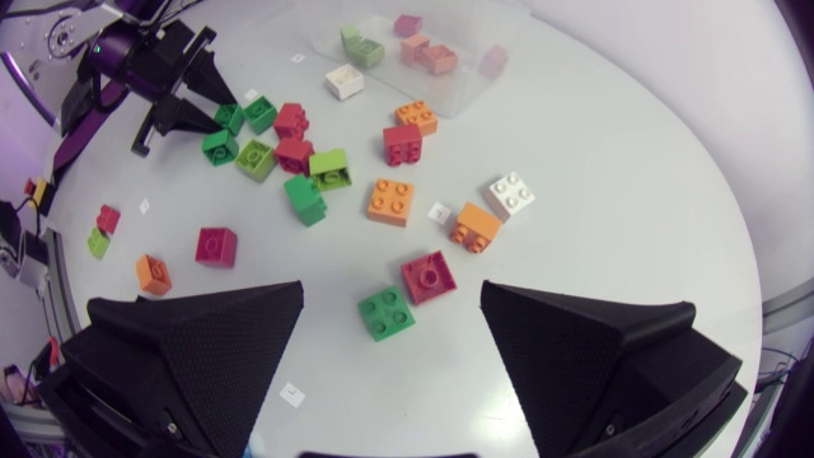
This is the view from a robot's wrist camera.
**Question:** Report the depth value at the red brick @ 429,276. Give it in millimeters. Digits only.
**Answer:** 211

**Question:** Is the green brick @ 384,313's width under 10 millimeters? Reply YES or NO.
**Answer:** NO

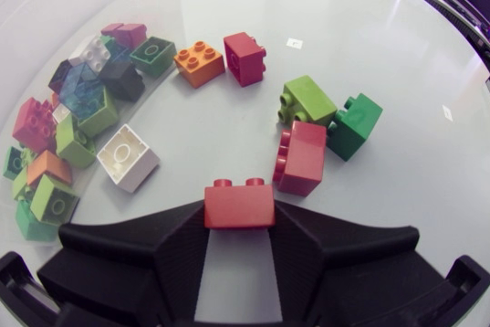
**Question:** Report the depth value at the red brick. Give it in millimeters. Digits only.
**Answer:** 90

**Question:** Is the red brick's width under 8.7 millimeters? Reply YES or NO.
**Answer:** NO

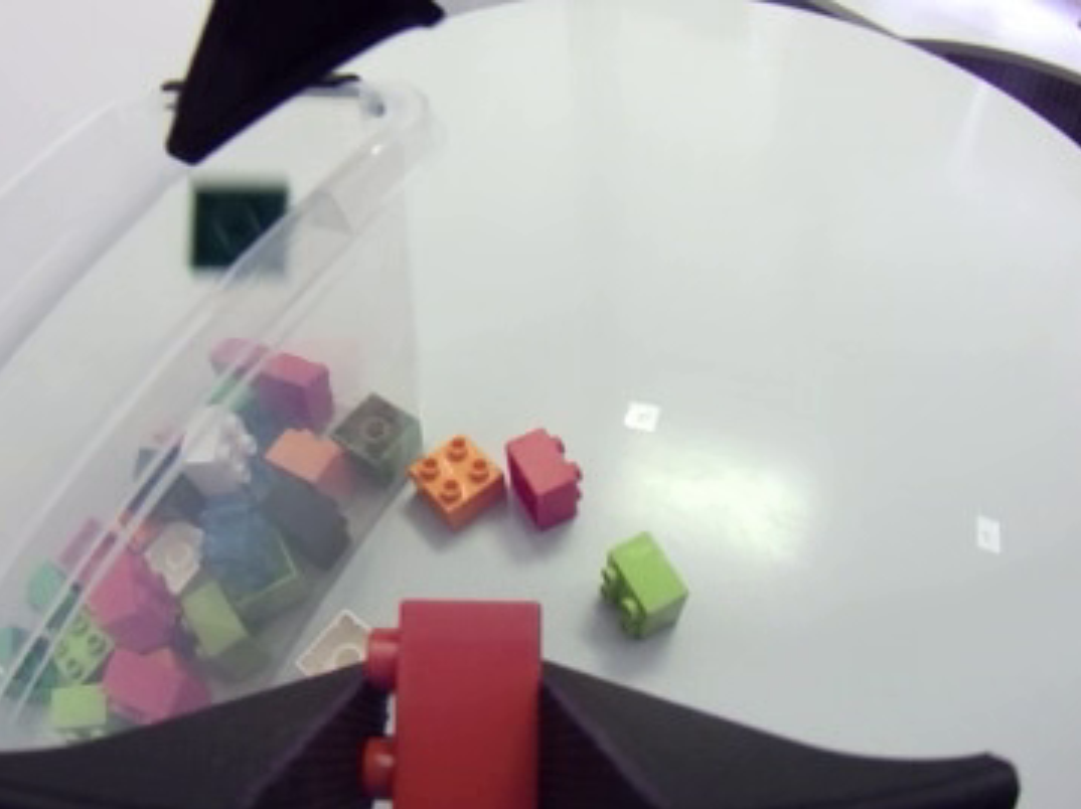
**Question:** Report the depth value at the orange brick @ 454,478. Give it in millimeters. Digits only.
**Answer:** 301

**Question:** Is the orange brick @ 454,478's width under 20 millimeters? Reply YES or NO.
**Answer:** NO

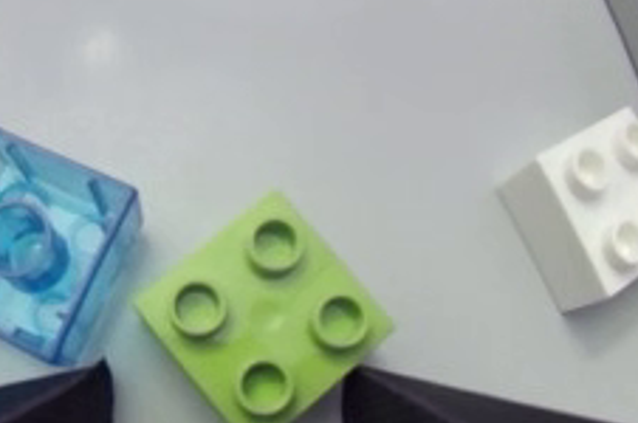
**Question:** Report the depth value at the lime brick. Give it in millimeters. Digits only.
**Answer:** 101

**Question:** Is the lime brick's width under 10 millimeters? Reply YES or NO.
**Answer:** NO

